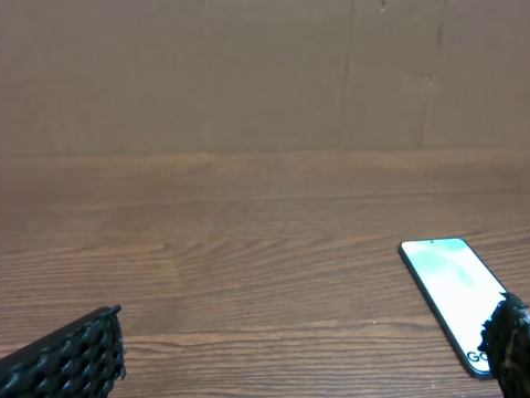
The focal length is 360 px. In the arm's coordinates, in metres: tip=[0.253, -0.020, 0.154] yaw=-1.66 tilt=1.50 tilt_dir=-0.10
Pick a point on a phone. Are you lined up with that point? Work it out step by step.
Phone: at (462, 289)
Going straight down, the gripper lands: below the picture
Error right in the picture ≈ 0.163 m
Error up in the picture ≈ 0.178 m
Picture right, in the arm's axes = (cos(yaw), sin(yaw)) = (cos(-1.66), sin(-1.66)) = (-0.089, -0.996)
Picture up, in the arm's axes = (-sin(yaw), cos(yaw)) = (0.996, -0.089)
Move = error right · picture right + error up · picture up = 0.163 · (-0.089, -0.996) + 0.178 · (0.996, -0.089) = (0.163, -0.178) m
New position = tip + move = (0.253, -0.020) + (0.163, -0.178) = (0.416, -0.198) m
Length of the move = √(0.163² + (-0.178)²) = 0.241 m
Lined up (within 0.02 m)? 0.241 ≥ 0.02, so no
